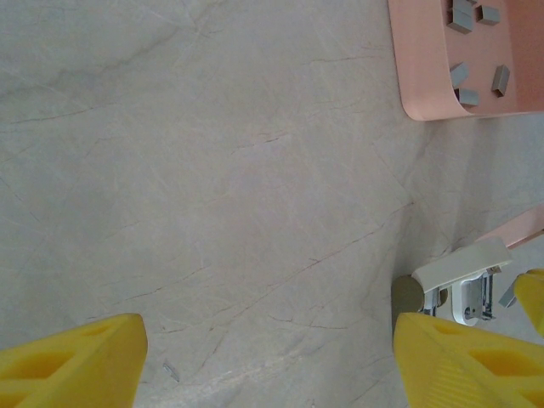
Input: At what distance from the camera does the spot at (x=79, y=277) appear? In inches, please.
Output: roughly 6 in
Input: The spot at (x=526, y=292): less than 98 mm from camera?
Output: no
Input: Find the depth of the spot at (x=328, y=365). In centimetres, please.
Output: roughly 21 cm
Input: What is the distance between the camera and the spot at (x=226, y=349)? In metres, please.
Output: roughly 0.18 m
